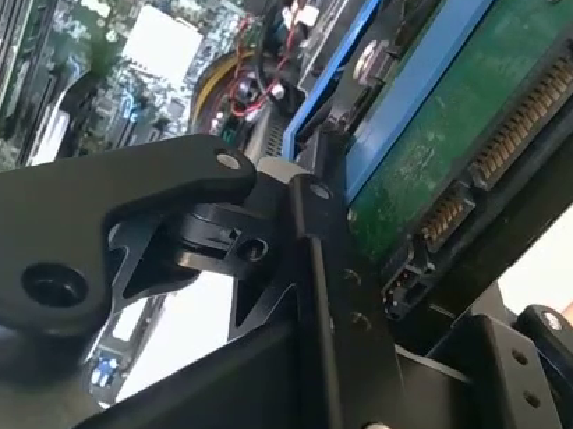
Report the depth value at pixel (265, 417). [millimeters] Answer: 71
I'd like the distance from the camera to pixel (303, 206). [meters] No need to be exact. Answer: 0.11
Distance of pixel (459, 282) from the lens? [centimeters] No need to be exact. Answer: 11
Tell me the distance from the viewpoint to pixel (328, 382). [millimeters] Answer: 70
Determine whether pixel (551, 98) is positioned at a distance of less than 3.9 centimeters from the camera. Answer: No.
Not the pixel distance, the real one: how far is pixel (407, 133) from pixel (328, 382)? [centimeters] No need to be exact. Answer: 7
